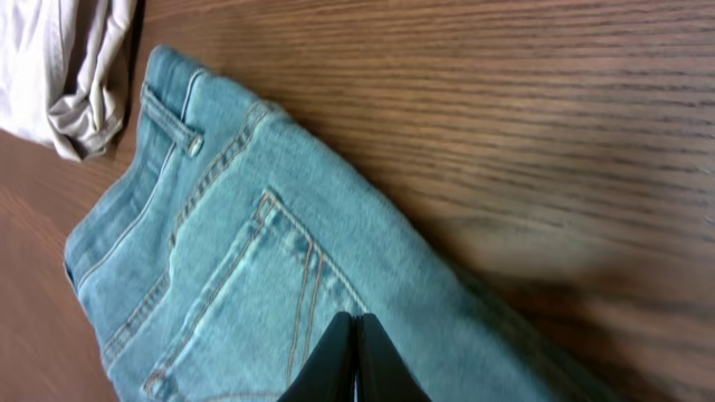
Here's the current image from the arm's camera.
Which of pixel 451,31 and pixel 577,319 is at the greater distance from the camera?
pixel 451,31
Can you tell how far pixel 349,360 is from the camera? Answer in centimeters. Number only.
7.2
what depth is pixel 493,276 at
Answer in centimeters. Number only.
12.8
